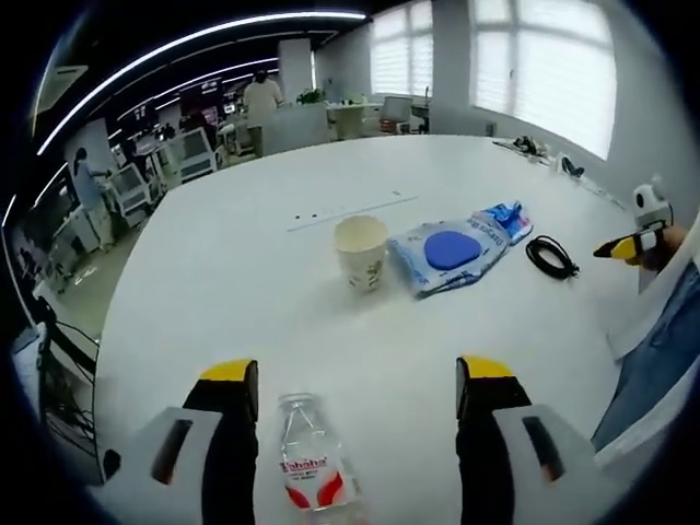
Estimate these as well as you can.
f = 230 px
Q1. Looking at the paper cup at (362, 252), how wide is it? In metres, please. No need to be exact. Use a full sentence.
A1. Edge to edge, the paper cup at (362, 252) spans 0.05m.

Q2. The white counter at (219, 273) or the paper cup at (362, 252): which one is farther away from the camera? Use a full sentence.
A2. Of the pair the white counter at (219, 273) and the paper cup at (362, 252), the one farther out is the white counter.

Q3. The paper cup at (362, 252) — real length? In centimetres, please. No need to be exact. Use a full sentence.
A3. The overall length of the paper cup at (362, 252) works out to 10cm.

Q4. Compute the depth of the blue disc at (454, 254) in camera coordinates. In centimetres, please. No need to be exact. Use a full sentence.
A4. The distance from the camera to the blue disc at (454, 254) is 33cm.

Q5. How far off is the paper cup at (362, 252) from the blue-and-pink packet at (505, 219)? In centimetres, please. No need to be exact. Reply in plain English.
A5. Straight-line distance, the blue-and-pink packet at (505, 219) to the paper cup at (362, 252): 33cm.

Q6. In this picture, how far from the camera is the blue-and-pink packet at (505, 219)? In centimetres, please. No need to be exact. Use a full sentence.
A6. The range from the camera to the blue-and-pink packet at (505, 219) is 38cm.

